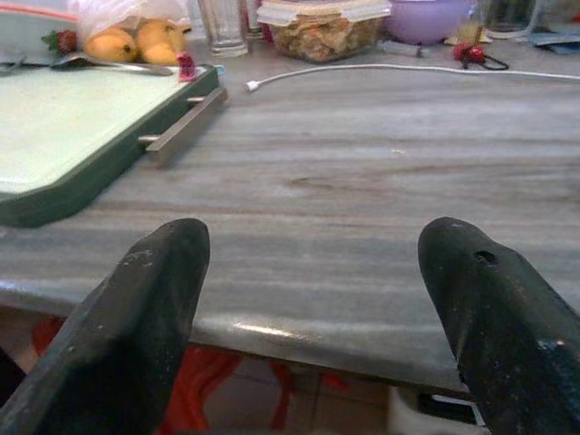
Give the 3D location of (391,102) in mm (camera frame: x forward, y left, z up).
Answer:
(345, -91, 105)

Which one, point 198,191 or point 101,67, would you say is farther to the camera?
point 101,67

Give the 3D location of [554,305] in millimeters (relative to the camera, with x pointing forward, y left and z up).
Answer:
(63, -44, -15)

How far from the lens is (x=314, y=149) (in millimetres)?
278

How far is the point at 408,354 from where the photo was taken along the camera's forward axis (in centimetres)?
14.4

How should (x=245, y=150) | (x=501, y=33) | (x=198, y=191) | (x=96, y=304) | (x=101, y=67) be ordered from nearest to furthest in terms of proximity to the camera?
(x=96, y=304)
(x=198, y=191)
(x=245, y=150)
(x=101, y=67)
(x=501, y=33)

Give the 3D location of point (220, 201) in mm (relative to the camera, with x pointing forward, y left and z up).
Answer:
(229, 45, 9)

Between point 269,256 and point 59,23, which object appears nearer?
point 269,256

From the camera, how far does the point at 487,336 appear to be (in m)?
0.071

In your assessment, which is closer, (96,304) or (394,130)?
(96,304)

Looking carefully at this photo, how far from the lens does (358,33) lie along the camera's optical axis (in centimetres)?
46.6

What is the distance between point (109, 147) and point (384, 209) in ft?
0.619

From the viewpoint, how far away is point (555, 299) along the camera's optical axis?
0.212ft

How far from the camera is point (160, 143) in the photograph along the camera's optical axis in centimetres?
26.5

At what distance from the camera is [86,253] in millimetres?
198

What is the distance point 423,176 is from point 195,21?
460mm

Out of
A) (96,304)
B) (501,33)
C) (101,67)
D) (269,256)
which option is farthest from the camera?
(501,33)

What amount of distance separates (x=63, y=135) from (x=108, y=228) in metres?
0.112

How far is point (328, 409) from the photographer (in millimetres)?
804

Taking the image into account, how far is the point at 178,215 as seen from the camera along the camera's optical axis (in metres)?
0.220

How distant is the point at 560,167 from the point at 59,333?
0.284m

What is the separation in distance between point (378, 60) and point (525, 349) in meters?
0.460

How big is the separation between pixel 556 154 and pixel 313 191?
173 mm
